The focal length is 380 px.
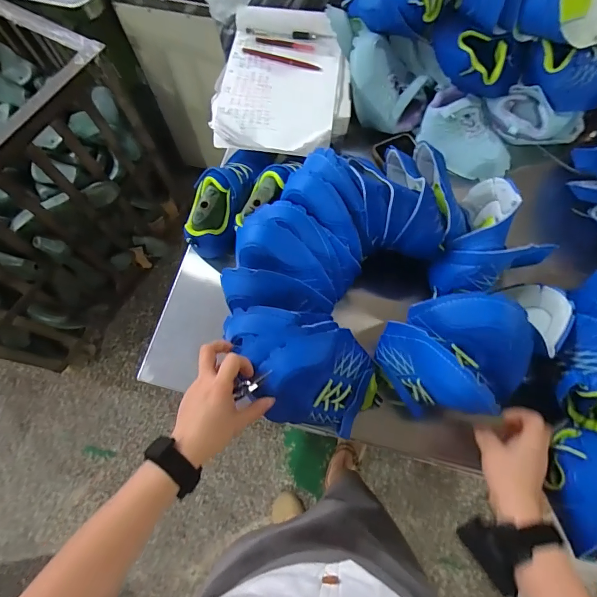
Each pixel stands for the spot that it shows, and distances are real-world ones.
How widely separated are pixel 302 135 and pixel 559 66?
42.7 cm

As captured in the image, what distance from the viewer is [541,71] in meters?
0.614

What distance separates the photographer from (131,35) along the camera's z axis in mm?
1027

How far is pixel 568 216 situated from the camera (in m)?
0.685

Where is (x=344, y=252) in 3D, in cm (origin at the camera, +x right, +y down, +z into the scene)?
(6.3, -6.4, 52.1)

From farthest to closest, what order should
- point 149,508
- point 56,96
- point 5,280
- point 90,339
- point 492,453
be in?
1. point 90,339
2. point 5,280
3. point 56,96
4. point 492,453
5. point 149,508

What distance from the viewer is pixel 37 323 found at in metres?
1.017

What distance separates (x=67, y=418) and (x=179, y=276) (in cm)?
103.0

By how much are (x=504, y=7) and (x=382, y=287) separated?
18.11 inches

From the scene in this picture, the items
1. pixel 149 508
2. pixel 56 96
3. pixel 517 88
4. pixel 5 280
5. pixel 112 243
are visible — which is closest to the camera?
pixel 149 508

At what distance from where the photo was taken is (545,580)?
329 mm

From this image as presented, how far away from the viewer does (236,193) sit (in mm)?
590

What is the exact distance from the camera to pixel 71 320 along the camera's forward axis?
1.124 m

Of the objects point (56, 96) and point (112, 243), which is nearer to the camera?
point (56, 96)

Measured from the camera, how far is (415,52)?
0.691 metres

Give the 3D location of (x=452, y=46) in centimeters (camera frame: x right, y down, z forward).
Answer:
(25.8, -42.4, 63.1)

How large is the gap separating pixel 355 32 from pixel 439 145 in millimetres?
245

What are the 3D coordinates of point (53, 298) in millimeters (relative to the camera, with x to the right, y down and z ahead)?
(-658, -1, 1011)

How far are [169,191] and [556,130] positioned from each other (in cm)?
108.1

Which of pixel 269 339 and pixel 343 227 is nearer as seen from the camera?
pixel 269 339

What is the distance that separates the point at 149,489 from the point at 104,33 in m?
1.281

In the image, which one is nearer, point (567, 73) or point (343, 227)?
point (343, 227)

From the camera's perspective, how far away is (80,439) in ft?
4.245
